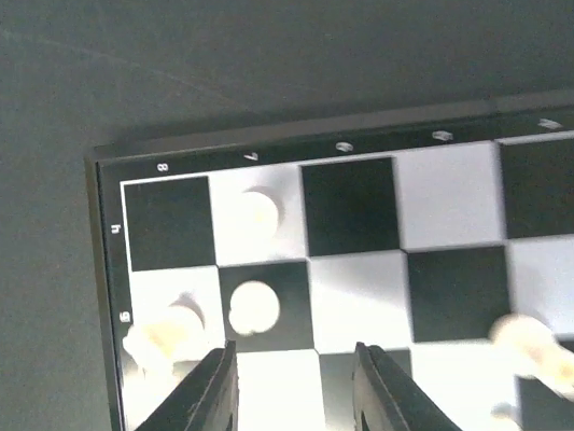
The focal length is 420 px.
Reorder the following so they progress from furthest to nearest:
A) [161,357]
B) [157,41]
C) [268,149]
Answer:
[157,41]
[268,149]
[161,357]

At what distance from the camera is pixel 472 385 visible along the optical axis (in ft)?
0.44

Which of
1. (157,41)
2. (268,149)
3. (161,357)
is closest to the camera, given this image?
(161,357)

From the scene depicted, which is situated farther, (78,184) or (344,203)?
(78,184)

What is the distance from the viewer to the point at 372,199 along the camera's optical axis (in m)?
0.14

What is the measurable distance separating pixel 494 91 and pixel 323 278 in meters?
0.09

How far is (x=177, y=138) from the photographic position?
0.15 meters

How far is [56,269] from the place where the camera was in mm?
170

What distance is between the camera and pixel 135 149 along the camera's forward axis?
0.15 meters

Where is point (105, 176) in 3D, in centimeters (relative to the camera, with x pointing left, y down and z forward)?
(6.5, -1.4, 15.0)

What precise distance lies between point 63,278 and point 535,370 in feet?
0.56

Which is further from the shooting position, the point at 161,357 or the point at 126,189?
the point at 126,189

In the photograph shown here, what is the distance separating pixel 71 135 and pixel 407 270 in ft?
0.46

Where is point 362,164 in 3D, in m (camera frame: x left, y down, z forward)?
(-0.025, -0.017, 0.139)

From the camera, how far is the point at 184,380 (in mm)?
72

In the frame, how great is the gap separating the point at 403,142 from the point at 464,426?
95 millimetres

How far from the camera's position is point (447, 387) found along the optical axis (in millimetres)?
136

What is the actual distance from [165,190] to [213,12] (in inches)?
2.81

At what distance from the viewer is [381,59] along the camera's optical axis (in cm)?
15.3

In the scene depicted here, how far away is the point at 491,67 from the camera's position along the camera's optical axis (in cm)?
14.9

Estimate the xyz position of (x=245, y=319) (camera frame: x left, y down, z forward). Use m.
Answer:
(0.014, 0.035, 0.143)

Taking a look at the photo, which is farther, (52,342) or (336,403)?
(52,342)

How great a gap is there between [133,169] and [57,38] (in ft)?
0.23
